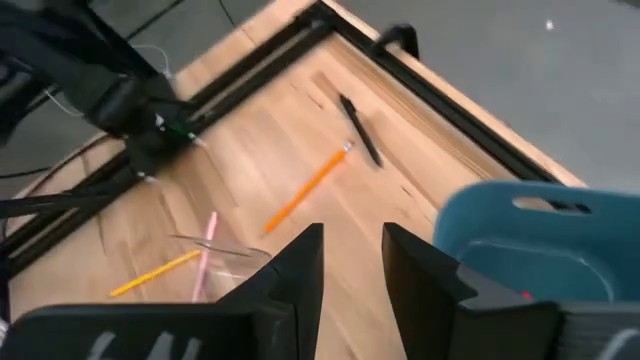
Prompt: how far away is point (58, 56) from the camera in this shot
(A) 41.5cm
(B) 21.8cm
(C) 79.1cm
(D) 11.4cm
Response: A

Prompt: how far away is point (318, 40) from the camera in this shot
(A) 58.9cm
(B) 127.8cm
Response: A

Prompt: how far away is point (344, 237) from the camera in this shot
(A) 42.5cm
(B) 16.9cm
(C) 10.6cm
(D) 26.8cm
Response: A

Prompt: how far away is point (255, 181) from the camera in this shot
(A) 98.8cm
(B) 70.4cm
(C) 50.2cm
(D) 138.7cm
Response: C

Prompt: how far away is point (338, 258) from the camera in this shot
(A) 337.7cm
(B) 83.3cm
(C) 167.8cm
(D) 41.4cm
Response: D

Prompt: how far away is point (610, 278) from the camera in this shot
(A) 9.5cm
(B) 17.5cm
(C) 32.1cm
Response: C

